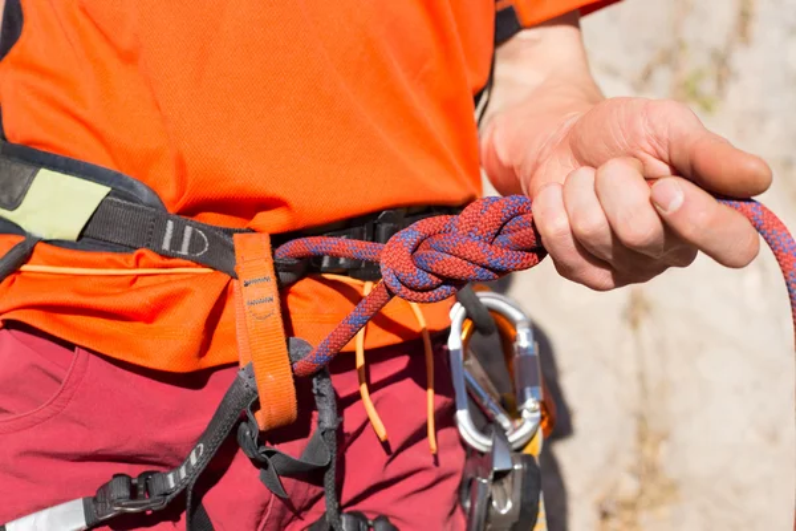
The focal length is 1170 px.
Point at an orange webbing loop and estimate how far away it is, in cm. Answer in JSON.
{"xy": [263, 329], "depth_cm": 60.7}
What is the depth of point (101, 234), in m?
0.63
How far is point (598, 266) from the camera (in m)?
0.54
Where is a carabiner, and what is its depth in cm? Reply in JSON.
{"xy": [520, 372], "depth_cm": 73.0}
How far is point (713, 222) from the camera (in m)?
0.47
